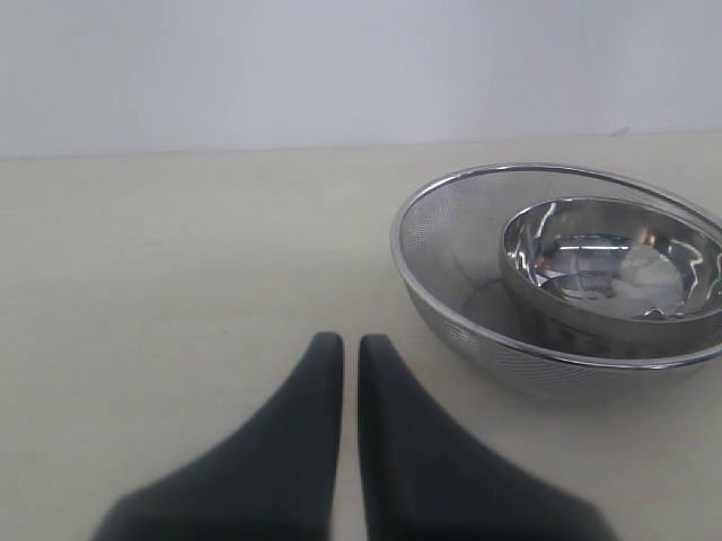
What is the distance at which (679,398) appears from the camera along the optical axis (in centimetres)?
34.7

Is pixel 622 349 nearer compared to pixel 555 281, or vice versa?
pixel 622 349

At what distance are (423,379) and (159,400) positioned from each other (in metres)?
0.171

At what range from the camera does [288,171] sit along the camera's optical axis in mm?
648

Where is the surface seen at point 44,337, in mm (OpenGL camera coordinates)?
(-232, -68, -414)

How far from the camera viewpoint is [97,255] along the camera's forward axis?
50.8 centimetres

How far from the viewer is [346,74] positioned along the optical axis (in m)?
0.652

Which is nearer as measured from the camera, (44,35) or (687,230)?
(687,230)

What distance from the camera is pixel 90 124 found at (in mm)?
686

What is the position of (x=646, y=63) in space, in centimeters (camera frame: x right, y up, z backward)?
(33.2, 21.0, -64.7)

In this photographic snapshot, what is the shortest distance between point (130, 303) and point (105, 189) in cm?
23.0

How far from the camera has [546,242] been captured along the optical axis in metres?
0.396

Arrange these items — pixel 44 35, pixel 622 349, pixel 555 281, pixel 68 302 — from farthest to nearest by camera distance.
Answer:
pixel 44 35 → pixel 68 302 → pixel 555 281 → pixel 622 349

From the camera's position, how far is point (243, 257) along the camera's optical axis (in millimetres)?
497

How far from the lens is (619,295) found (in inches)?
14.82

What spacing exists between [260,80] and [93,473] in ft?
1.542

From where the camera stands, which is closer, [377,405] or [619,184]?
[377,405]

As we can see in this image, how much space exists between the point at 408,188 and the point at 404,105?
13.2cm

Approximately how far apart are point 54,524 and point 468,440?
0.982 ft

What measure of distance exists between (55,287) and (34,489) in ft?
0.660

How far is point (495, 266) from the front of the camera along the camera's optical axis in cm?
44.9

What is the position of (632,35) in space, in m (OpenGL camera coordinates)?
(0.306, 0.235, -0.628)

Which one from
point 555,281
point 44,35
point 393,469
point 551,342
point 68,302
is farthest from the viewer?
point 44,35
